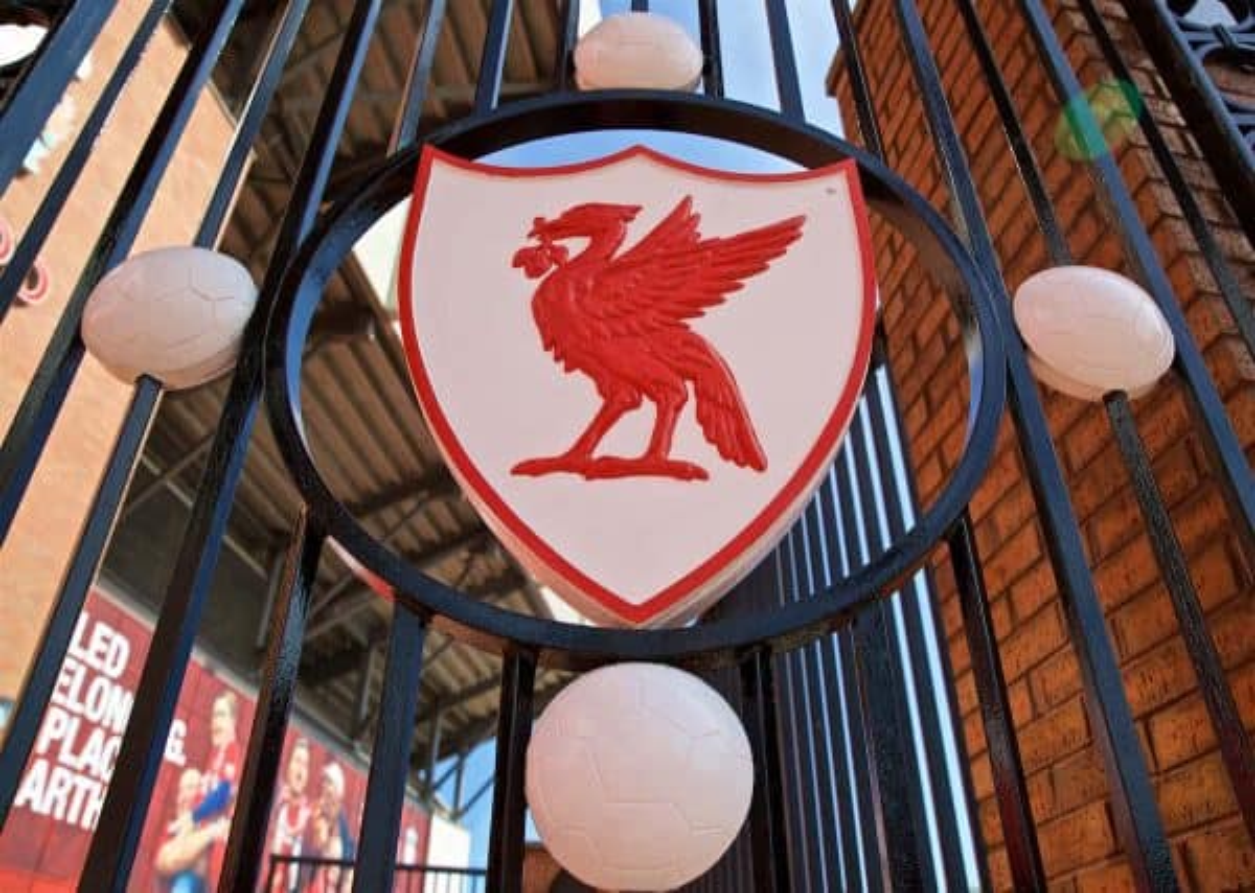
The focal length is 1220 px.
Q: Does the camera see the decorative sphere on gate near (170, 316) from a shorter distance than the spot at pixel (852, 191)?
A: yes
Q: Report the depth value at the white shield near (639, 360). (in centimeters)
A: approx. 131 centimeters
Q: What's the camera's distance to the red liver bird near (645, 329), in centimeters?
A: approx. 133 centimeters
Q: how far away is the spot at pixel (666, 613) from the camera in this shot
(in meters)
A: approx. 1.20 meters
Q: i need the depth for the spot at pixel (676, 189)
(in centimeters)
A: approx. 149 centimeters
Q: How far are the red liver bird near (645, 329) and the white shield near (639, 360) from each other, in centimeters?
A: approx. 4 centimeters
